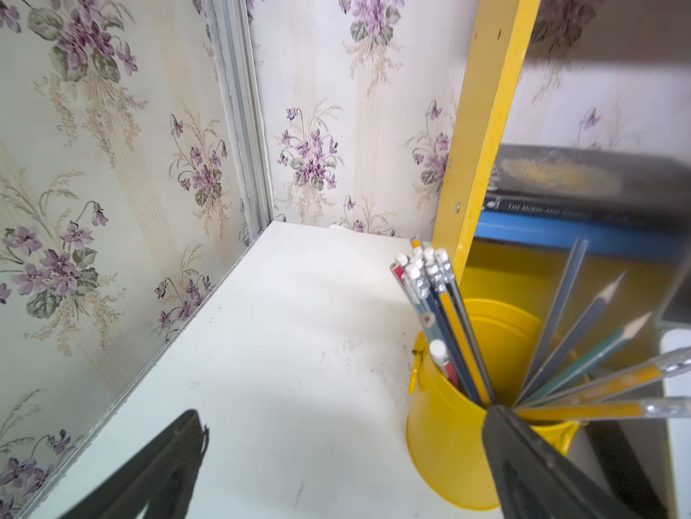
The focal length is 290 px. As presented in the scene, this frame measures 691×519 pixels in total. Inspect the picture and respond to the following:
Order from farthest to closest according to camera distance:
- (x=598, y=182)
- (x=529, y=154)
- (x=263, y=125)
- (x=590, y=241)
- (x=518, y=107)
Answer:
(x=263, y=125) → (x=518, y=107) → (x=529, y=154) → (x=598, y=182) → (x=590, y=241)

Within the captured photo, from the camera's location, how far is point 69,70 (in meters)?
0.252

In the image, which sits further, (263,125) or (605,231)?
(263,125)

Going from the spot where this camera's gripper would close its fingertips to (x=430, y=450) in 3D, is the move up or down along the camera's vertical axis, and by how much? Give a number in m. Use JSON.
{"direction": "down", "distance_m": 0.079}

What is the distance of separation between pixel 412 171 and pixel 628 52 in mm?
293

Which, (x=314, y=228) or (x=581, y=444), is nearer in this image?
(x=581, y=444)

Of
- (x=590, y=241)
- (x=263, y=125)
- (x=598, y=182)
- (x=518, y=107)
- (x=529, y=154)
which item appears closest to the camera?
(x=590, y=241)

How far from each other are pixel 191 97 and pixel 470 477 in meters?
0.485

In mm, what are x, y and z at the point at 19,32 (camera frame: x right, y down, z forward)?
(-247, -161, 219)

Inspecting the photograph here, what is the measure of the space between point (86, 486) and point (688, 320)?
0.418m

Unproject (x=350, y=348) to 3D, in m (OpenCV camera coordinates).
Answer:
(0.005, 0.094, 0.330)

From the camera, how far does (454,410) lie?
0.173m

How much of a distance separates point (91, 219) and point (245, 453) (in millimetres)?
257

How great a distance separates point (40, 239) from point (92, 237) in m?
0.042

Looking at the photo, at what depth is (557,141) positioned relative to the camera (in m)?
0.420

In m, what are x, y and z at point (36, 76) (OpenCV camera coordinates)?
(-0.248, -0.138, 0.232)

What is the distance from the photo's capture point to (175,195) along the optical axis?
1.265 feet

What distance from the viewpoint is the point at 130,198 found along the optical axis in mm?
325

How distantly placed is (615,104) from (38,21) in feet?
2.050

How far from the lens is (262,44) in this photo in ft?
1.446

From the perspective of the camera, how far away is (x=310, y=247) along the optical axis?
1.595 feet

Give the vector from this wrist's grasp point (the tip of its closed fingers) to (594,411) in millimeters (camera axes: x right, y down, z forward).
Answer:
(120, 20, 45)

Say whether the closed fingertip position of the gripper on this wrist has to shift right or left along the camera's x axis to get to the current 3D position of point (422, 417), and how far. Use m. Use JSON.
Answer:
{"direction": "right", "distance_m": 0.054}

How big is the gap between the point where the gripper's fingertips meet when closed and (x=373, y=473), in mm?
179

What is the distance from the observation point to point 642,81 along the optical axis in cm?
36.7

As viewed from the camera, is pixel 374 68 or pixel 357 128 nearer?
pixel 374 68

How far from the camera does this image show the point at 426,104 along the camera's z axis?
437 millimetres
